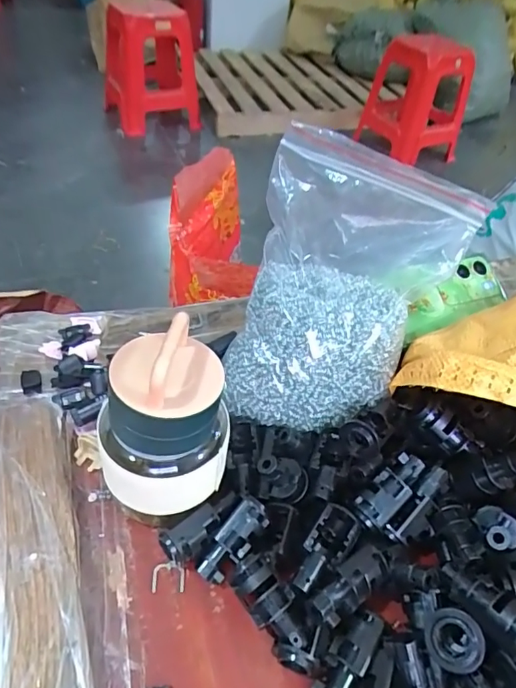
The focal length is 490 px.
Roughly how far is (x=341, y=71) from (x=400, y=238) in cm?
243.0

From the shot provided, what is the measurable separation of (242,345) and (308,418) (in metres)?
0.069

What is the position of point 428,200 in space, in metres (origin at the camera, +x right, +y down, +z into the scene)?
(0.121, -0.102, 0.346)

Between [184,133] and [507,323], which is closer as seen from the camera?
[507,323]

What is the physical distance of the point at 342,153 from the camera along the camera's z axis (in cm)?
31.1

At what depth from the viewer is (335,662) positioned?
0.849 feet

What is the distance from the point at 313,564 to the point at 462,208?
262 mm

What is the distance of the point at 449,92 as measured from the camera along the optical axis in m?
2.220

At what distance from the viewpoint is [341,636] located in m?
0.265

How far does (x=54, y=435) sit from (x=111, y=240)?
1.508m

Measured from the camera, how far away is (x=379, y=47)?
2324 mm

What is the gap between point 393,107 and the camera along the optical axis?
7.252 feet

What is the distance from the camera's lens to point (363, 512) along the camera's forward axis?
0.293 m

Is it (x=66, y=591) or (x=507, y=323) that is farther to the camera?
(x=507, y=323)

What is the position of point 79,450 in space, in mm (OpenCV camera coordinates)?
(-123, 74, 336)

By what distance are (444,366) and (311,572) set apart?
144mm

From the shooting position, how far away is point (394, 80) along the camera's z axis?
80.78 inches

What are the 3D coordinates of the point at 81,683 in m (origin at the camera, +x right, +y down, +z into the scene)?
(-0.087, 0.168, 0.241)

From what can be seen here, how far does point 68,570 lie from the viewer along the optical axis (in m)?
0.275

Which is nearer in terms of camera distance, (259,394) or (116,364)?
(116,364)

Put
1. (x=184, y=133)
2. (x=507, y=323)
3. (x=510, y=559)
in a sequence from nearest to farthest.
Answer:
(x=510, y=559), (x=507, y=323), (x=184, y=133)

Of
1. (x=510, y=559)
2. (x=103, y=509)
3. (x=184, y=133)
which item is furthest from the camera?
(x=184, y=133)

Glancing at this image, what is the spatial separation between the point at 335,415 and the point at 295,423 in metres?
0.028
